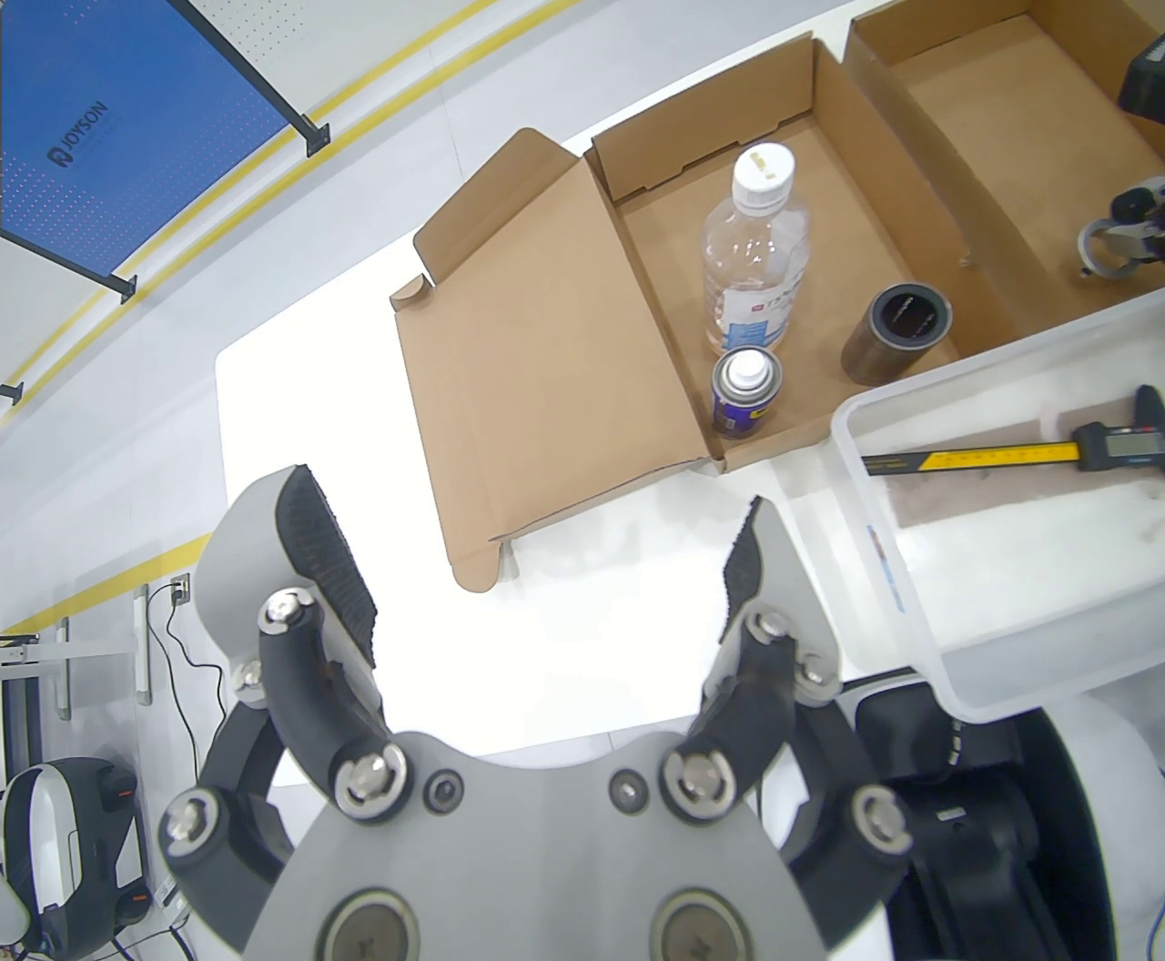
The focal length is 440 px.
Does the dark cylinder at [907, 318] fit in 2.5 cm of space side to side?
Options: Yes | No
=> No
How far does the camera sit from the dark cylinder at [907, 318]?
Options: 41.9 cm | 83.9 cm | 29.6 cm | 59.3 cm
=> 29.6 cm
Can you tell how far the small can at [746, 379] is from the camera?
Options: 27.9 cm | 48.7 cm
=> 27.9 cm
